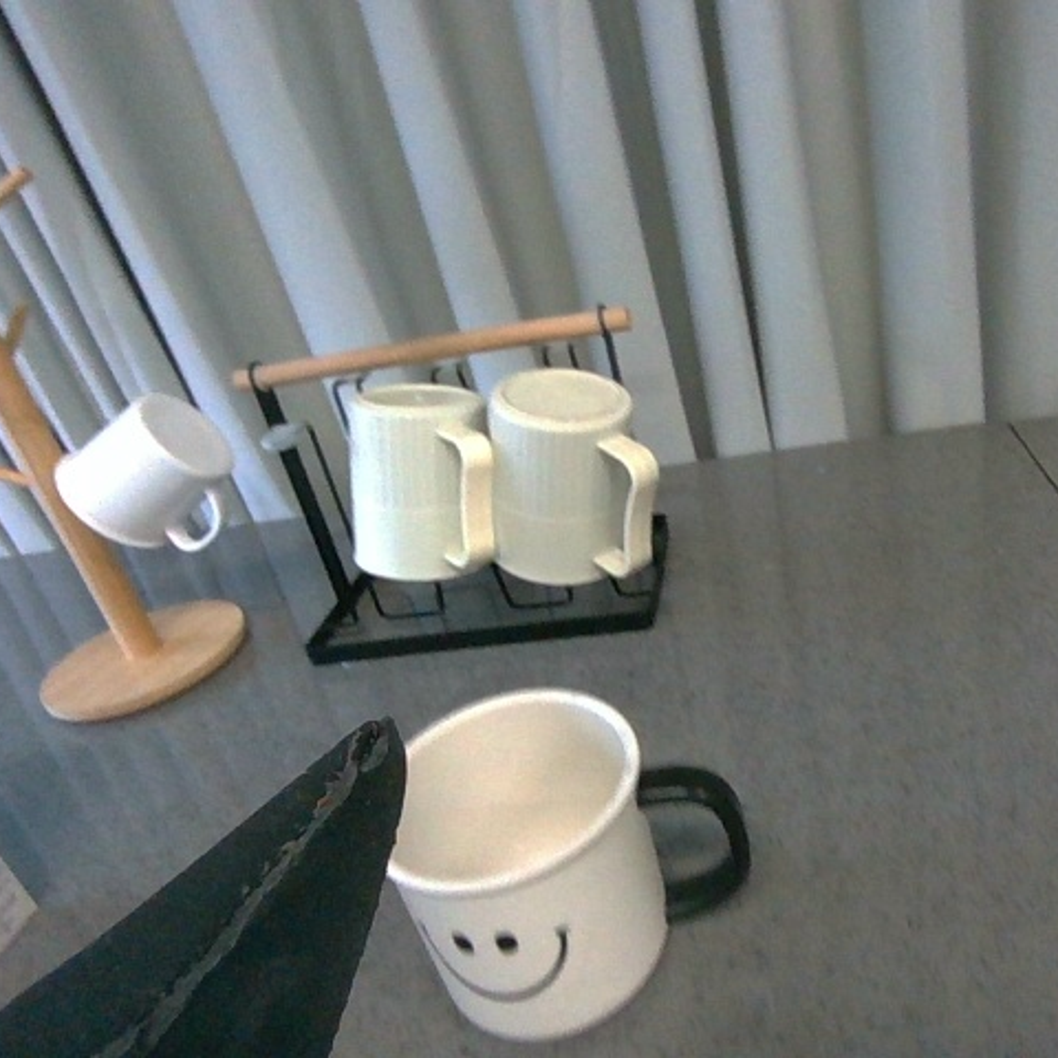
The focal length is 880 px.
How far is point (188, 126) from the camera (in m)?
0.655
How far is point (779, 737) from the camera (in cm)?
42.5
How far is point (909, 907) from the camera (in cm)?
32.8
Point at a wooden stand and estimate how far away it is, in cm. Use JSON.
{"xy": [153, 655], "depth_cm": 59.3}
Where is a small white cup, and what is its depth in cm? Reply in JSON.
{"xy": [574, 494], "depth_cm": 46.2}
